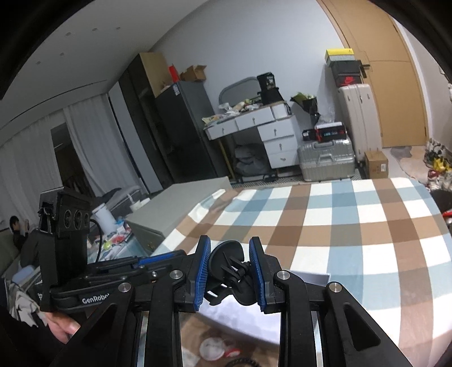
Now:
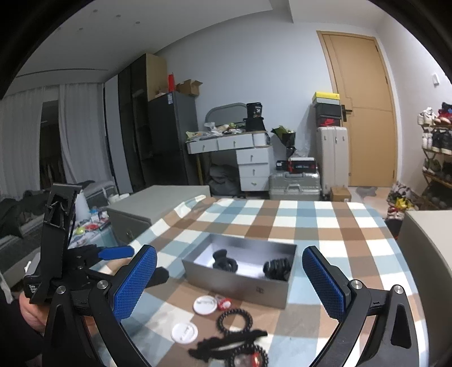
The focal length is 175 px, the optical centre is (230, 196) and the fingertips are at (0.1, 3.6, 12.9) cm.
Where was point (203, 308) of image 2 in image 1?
[211, 352]
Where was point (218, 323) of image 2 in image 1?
out of view
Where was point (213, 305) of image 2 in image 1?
[220, 350]
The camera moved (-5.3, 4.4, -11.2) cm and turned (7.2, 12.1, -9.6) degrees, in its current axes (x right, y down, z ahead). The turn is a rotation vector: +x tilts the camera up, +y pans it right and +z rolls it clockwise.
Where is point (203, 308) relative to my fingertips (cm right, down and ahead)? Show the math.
Same point in image 1: (211, 352)
Lens distortion: too large to triangulate
Depth ~ 24.0 cm
Right of the camera ~ -4.4 cm
Down from the camera ~ 18.3 cm
Offset = (right, down, depth) - fingertips = (-4.4, 18.3, 24.0) - (0.1, 3.6, 12.9) = (-4.5, 14.7, 11.1) cm
Would closing now pinch that exact spot? no
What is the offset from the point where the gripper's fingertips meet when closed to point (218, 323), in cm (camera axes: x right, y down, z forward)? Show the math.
Same point in image 1: out of view, so can't triangulate
Depth ~ 20.6 cm
Right of the camera ~ -1.8 cm
Down from the camera ~ 18.7 cm
Offset = (right, down, depth) - fingertips = (-1.8, 18.7, 20.6) - (0.1, 3.6, 12.9) = (-1.9, 15.1, 7.7) cm
Would closing now pinch that exact spot? no
